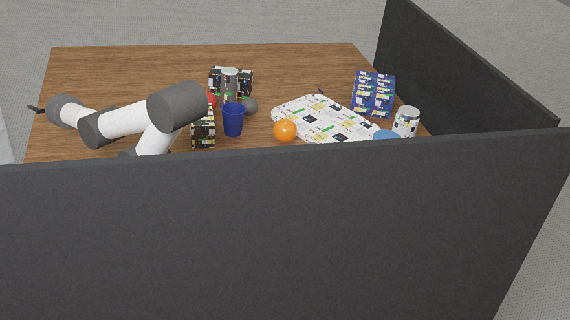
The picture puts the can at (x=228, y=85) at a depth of 5.1 ft.
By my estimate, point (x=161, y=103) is 3.1 ft from the camera.
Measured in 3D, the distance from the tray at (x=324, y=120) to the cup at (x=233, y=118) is 1.0 ft.
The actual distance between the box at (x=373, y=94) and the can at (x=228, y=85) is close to 1.5 ft.
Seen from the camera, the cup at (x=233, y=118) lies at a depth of 4.8 ft.
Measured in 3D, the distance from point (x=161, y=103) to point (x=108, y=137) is 1.0 ft.
